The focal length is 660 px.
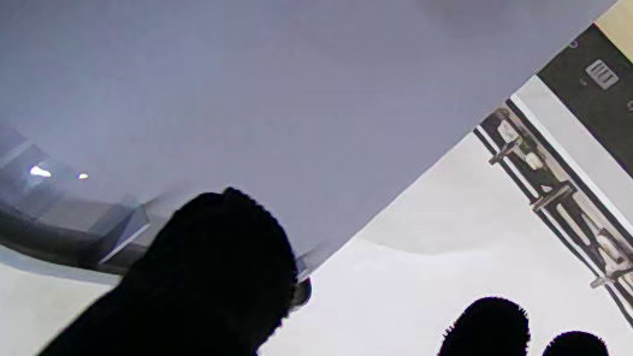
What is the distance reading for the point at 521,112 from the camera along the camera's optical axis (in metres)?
0.57

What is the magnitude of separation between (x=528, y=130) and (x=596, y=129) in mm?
59

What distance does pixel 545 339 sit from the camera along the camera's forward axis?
1.614ft

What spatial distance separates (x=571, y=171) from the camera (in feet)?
1.76

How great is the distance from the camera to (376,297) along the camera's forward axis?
540mm

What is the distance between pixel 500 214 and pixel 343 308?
153 millimetres

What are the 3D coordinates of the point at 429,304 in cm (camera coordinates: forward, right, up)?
(52.8, 9.3, -10.4)

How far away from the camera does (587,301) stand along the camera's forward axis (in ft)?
1.62

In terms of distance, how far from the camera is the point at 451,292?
52.6 centimetres

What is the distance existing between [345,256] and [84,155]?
38.6 cm

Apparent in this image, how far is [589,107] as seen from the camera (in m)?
0.55

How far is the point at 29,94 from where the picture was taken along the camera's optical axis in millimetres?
179

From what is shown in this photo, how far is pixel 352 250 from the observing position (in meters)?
0.56

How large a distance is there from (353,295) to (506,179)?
0.16m

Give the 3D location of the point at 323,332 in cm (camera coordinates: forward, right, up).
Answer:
(53.9, 0.8, -12.5)

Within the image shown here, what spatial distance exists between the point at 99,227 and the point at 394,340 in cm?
36.6

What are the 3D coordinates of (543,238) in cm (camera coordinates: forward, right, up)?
(52.2, 18.9, -5.0)
